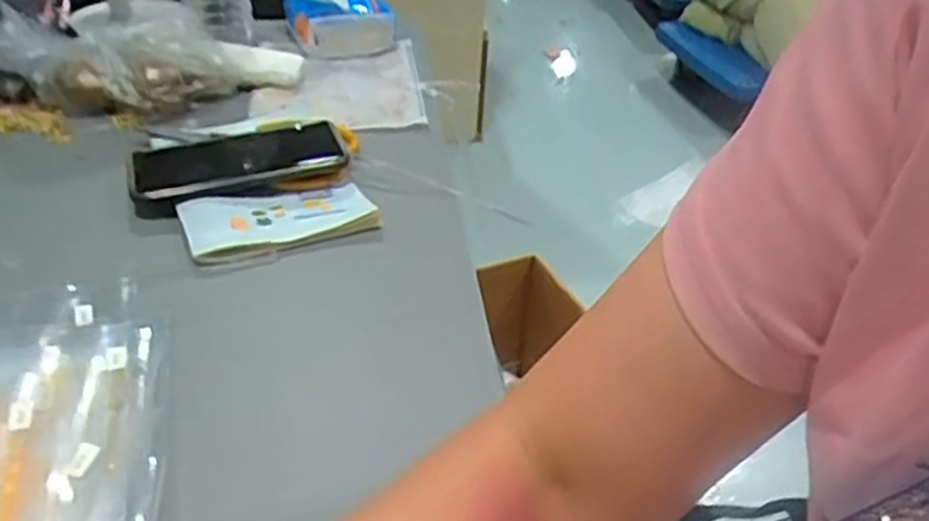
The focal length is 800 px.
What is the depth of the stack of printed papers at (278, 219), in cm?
60.7
